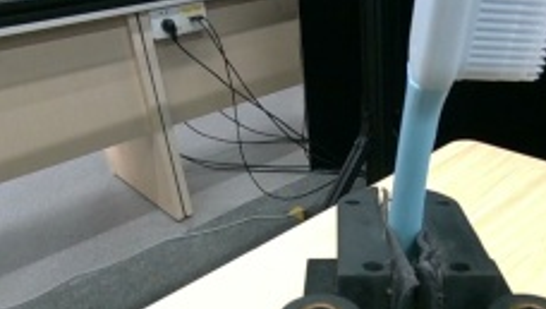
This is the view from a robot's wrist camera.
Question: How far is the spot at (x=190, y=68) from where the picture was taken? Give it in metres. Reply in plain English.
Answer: 1.51 m.

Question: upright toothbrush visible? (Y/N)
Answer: Y

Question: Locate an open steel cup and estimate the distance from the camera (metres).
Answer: There isn't an open steel cup in this view.

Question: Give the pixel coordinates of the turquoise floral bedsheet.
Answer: I don't see the turquoise floral bedsheet anywhere in the frame.

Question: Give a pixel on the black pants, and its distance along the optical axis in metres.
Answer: I don't see any black pants in this image.

